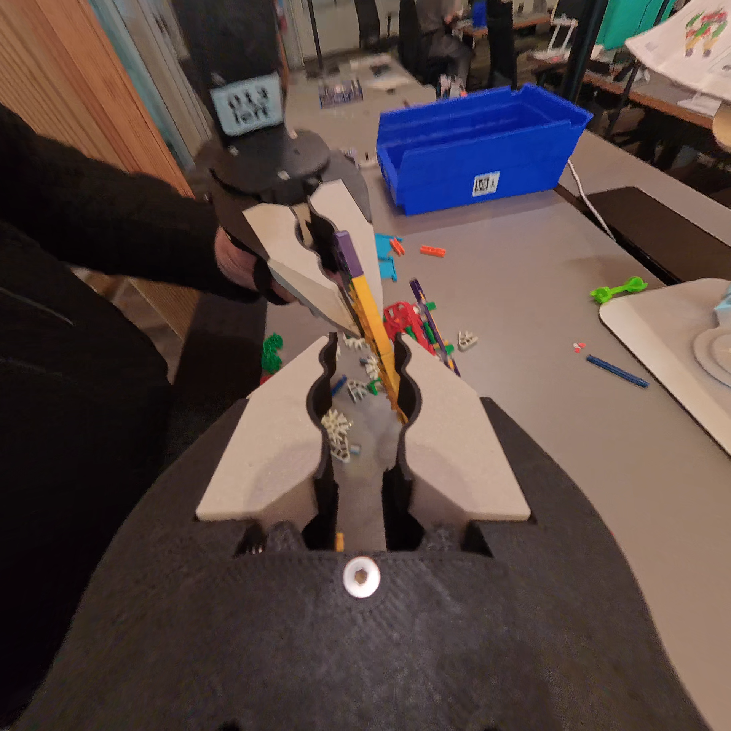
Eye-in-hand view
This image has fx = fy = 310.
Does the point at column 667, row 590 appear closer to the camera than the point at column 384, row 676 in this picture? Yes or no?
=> no
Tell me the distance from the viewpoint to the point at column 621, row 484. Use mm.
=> Close to 250 mm.
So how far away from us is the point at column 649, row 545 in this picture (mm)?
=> Roughly 225 mm from the viewpoint.
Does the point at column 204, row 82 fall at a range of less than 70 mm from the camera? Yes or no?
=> no
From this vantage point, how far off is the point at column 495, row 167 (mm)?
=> Close to 486 mm.
